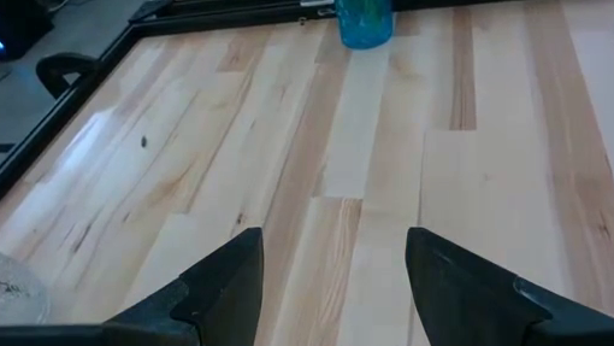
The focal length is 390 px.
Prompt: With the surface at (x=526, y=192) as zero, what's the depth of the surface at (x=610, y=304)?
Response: -6 cm

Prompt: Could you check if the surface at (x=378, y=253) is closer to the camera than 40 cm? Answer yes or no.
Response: Yes

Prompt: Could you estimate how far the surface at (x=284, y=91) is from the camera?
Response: 44 cm

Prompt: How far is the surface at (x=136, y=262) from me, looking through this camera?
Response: 33 cm

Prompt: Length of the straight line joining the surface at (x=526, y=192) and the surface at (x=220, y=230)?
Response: 24 cm

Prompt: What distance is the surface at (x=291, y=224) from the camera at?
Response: 32 cm

